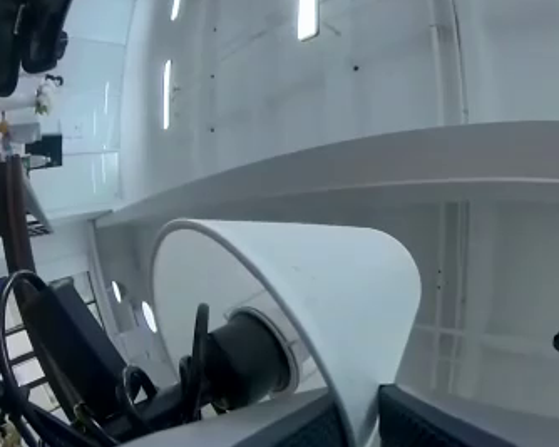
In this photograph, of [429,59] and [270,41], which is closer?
[429,59]

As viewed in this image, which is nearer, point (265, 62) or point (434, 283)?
point (434, 283)

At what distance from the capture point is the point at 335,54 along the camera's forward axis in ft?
9.21

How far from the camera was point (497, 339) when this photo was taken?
4.997ft

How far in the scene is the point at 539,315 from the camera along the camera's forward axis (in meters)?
1.29

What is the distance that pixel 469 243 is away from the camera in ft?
5.67

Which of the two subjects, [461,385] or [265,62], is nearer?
[461,385]

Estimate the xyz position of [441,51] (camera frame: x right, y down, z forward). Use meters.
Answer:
(1.312, -1.647, 1.808)

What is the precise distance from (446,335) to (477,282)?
0.63m

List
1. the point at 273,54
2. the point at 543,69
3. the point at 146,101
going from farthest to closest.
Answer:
the point at 146,101 → the point at 273,54 → the point at 543,69

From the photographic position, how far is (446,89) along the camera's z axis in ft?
5.97

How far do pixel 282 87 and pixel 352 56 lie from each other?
42.85 inches

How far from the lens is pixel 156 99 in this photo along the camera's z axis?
15.746 ft

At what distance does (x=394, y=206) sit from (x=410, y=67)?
4.695ft

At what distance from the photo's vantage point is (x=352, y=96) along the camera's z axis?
106.06 inches

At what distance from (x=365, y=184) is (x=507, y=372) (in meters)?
2.29

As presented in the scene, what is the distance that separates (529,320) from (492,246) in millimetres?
770

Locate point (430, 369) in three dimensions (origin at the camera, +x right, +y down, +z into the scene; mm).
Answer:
(1484, 1492, 1980)

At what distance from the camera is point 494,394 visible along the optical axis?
1506mm

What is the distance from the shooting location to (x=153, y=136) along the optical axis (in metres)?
4.89

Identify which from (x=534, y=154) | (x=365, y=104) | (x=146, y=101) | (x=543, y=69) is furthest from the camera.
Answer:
(x=146, y=101)

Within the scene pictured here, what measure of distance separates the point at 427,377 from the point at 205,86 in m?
5.79

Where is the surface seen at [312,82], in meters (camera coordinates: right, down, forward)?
(0.327, -1.776, 3.075)
